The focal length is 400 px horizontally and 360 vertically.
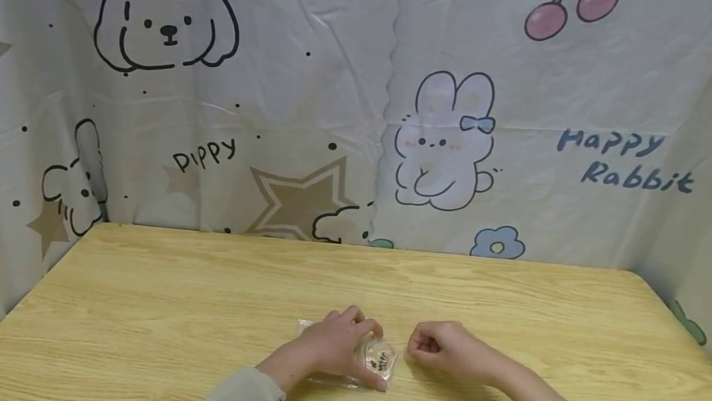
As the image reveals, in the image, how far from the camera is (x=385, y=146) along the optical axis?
2.163 feet

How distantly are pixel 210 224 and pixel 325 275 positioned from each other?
24.4 centimetres

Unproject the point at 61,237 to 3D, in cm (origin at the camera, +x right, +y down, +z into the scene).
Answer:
(-50.5, 7.1, 63.2)

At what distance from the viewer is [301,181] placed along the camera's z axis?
67.3 centimetres

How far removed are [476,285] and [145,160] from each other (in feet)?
2.031

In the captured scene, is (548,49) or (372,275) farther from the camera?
(372,275)

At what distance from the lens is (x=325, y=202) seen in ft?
2.302

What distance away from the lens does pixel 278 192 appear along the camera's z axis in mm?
687

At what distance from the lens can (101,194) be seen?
0.714m

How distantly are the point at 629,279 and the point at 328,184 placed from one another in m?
0.547

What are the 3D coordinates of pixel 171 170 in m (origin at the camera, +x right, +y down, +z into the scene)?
(-0.332, -0.060, 0.689)

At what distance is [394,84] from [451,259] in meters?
0.358

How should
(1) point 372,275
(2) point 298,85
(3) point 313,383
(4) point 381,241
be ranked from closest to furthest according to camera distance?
(3) point 313,383, (2) point 298,85, (1) point 372,275, (4) point 381,241

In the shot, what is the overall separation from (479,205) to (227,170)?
43.7cm

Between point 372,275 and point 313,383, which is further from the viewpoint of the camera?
point 372,275

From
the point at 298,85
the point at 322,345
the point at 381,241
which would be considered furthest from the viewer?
the point at 381,241

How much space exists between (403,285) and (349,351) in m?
0.211

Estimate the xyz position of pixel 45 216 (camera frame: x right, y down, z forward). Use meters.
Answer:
(-0.492, 0.028, 0.582)

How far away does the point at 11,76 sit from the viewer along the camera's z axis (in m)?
0.478

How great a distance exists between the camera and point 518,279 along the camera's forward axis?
0.721 m

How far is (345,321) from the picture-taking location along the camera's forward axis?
539 mm

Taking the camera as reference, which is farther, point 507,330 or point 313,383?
point 507,330

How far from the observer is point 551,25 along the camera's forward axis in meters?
0.580
